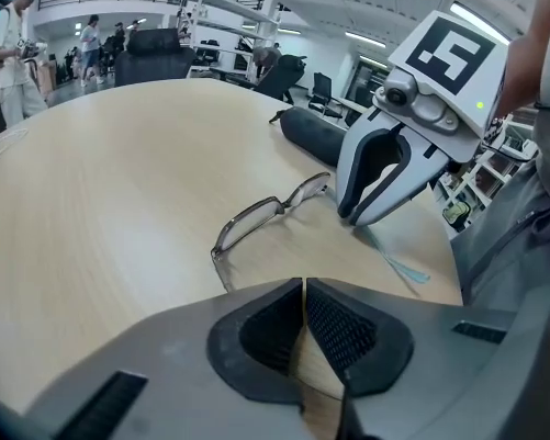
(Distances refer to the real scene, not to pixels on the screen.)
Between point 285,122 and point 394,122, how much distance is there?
0.627ft

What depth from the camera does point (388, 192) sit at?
0.13 metres

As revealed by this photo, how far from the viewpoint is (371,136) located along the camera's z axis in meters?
0.13

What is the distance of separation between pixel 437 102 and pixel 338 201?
0.13m

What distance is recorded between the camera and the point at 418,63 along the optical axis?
0.222 ft

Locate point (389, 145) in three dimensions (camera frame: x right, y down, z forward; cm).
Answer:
(11.9, -7.7, 13.7)

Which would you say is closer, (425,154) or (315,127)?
(425,154)

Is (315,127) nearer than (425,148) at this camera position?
No

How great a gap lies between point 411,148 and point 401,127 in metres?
0.03

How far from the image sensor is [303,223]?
159mm

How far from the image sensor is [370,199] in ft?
0.45

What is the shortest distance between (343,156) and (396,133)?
61 mm

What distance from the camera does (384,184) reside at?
5.04 inches

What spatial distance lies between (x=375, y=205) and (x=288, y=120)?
0.22 metres

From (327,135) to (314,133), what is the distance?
0.02m

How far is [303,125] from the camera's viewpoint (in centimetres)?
24.6

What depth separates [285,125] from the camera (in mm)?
263

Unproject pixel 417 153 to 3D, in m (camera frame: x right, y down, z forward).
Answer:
(0.124, -0.057, 0.105)

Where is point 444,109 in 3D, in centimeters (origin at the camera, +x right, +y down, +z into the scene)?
(13.6, -8.8, 7.4)

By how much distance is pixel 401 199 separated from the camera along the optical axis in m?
0.12
